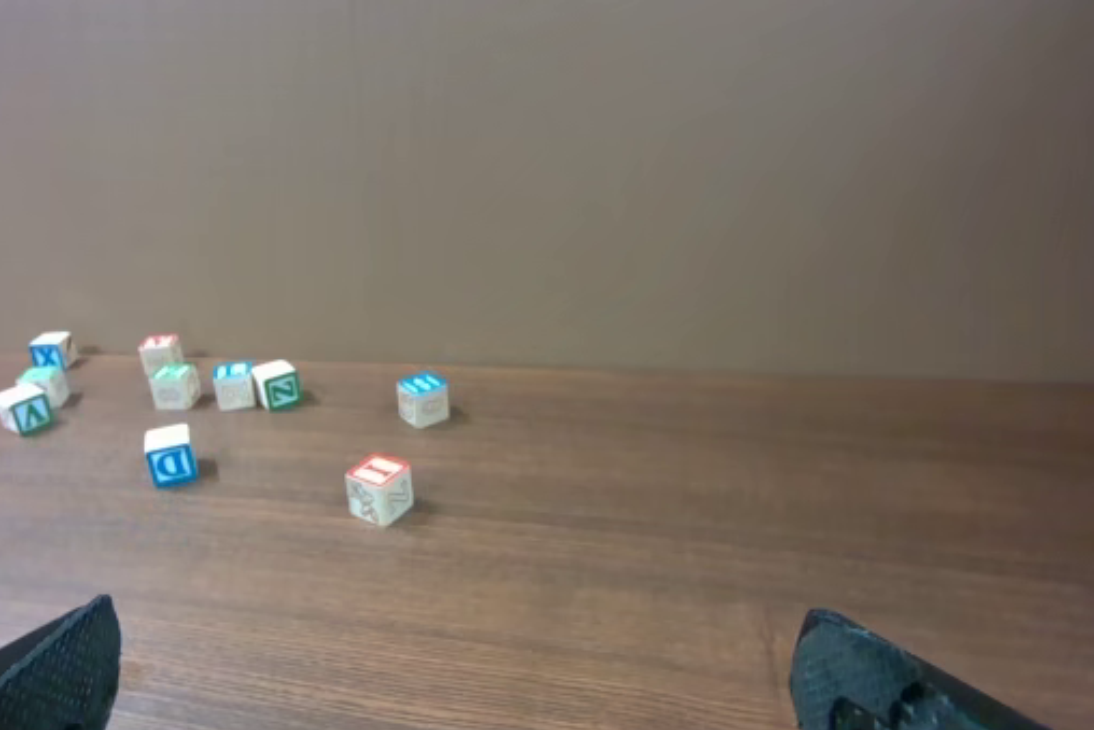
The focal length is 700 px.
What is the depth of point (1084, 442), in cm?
47.4
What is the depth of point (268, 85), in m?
0.578
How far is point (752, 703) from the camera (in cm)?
30.1
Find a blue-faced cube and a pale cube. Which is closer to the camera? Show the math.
Blue-faced cube: pixel (173, 466), depth ≈ 48.3 cm
Pale cube: pixel (380, 476), depth ≈ 42.7 cm
Compare the depths: 42.7 < 48.3
Closer to the camera: pale cube
